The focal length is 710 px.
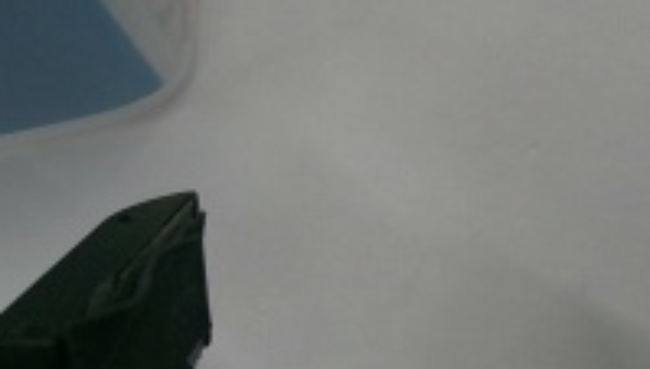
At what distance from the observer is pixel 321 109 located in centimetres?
17.5

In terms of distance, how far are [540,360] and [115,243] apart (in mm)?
89

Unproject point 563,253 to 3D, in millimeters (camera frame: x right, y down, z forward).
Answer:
(50, 14, 144)

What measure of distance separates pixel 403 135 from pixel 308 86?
2.9 centimetres

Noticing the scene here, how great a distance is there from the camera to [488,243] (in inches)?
5.89

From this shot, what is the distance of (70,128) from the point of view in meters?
0.191

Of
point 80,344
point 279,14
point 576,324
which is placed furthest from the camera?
point 279,14

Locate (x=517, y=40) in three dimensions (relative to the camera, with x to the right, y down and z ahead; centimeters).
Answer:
(4.7, -3.5, 17.0)

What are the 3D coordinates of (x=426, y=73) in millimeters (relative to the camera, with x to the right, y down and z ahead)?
(25, -27, 172)

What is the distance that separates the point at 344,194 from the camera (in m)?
0.163

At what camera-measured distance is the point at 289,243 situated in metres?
0.161

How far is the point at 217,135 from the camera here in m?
0.179

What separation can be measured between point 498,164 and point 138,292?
3.91 inches

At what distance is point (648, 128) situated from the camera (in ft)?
0.496

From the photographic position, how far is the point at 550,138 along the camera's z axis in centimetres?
15.6

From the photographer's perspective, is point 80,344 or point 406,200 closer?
point 80,344

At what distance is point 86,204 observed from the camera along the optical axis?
0.179m

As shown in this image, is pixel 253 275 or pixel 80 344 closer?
pixel 80 344

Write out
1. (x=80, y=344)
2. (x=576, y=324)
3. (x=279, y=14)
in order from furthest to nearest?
(x=279, y=14)
(x=576, y=324)
(x=80, y=344)

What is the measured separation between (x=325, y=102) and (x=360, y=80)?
0.011 meters

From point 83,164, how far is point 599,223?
4.90 inches
